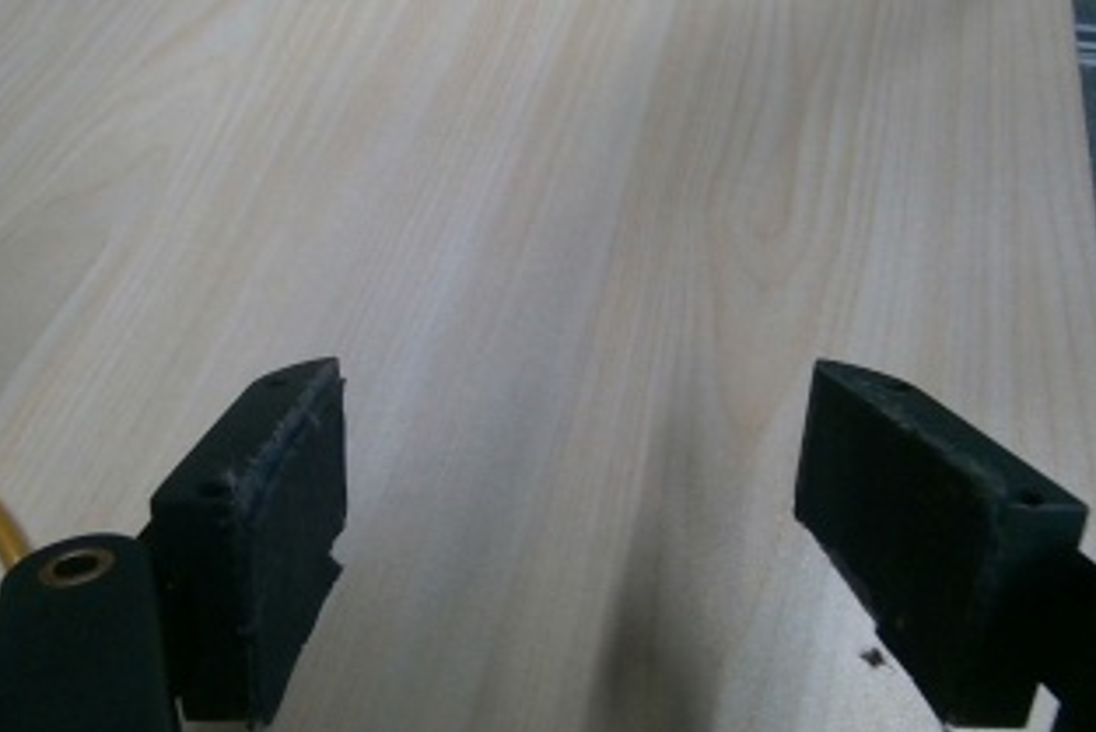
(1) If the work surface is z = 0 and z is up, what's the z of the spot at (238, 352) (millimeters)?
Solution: 0 millimeters
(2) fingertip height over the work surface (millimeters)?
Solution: 40 millimeters
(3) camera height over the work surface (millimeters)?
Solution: 142 millimeters
